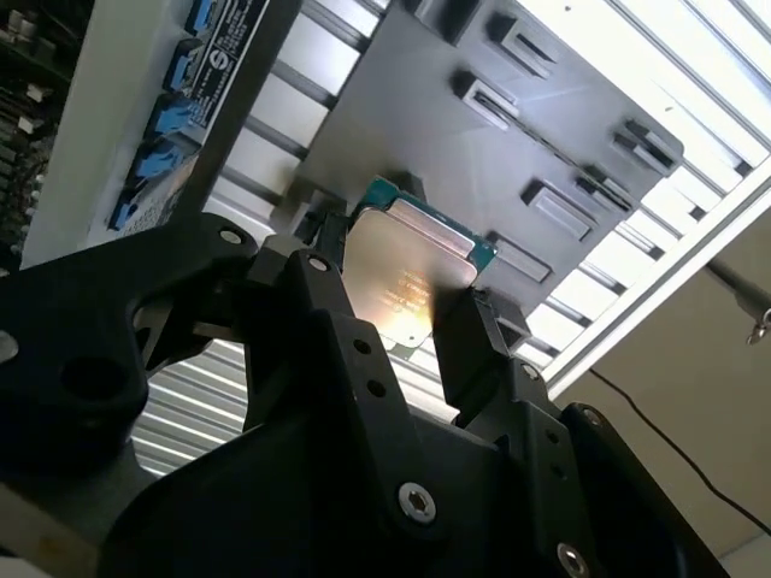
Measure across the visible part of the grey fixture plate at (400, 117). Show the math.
Physical span: about 21.7 cm
Edge pixels: (360, 61), (621, 220)
Apparent span = sqrt((621 - 360)^2 + (220 - 61)^2) = 306 px
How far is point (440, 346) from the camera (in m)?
0.148
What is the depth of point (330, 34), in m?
0.285
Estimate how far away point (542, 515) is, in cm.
7.2
